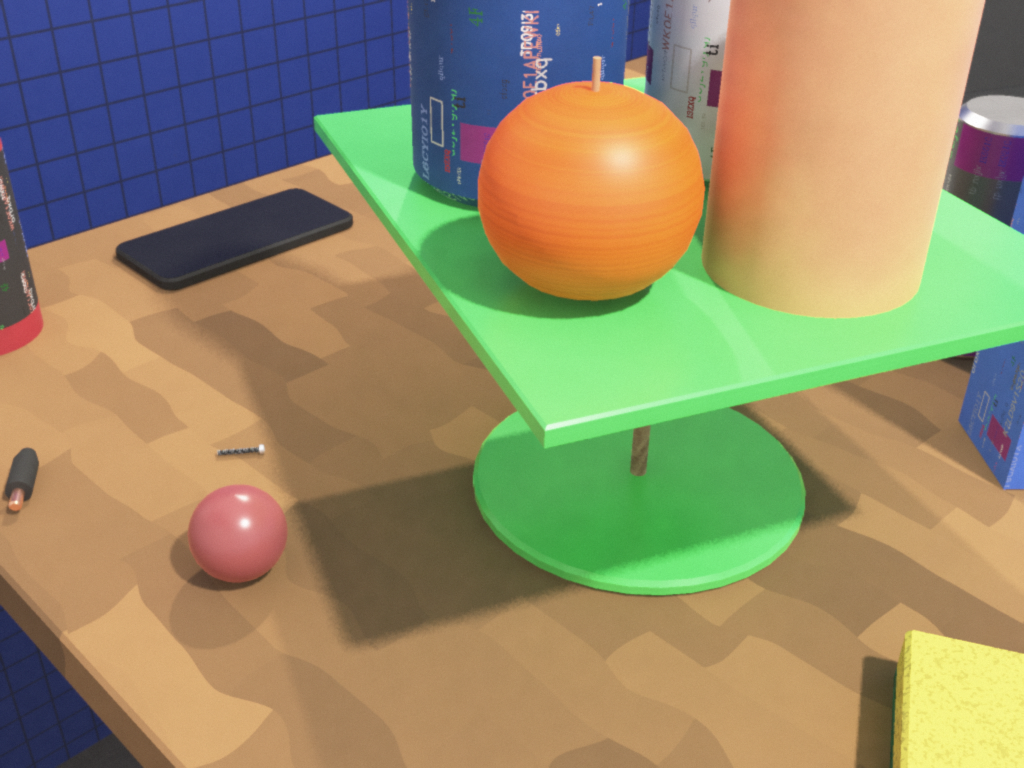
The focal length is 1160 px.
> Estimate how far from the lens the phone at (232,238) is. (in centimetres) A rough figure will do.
73 cm.
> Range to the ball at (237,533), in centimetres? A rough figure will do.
45 cm.
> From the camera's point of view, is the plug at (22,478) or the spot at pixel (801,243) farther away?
The plug at (22,478).
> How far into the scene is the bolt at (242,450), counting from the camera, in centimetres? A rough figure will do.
55 cm.
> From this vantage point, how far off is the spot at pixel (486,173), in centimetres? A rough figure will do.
36 cm.
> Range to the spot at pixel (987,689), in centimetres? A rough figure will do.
40 cm.
